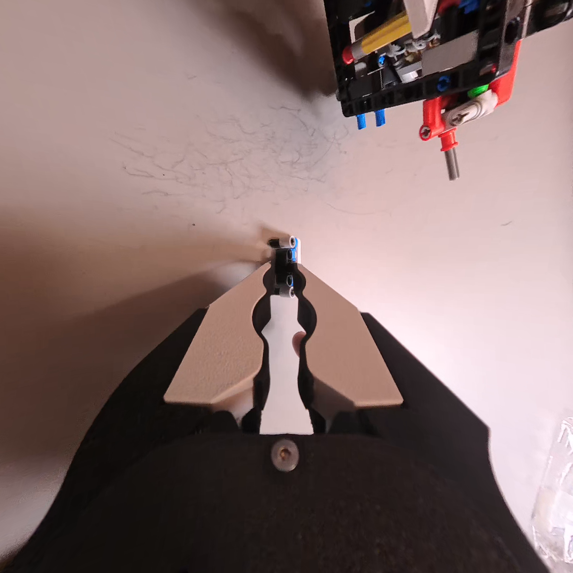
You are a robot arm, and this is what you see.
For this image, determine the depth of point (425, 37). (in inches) 3.9 inches
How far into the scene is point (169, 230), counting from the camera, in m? 0.141 metres
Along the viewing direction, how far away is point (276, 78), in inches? 6.0 inches
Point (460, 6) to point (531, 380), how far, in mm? 333 millimetres
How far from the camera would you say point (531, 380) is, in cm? 25.8 centimetres
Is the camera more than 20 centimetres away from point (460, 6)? No
